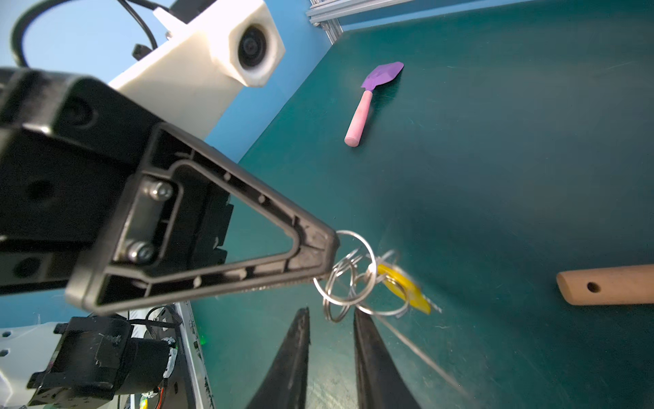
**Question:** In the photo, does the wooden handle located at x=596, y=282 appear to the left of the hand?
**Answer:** nope

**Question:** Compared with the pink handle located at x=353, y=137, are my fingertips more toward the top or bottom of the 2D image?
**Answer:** bottom

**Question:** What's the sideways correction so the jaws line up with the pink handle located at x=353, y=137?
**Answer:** right by 43 millimetres

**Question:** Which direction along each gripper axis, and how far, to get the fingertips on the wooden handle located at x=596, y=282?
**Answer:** right by 195 millimetres / down by 46 millimetres / forward by 56 millimetres

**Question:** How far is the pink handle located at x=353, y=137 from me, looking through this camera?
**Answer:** 384 millimetres

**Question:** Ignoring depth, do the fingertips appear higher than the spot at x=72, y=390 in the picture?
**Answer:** yep

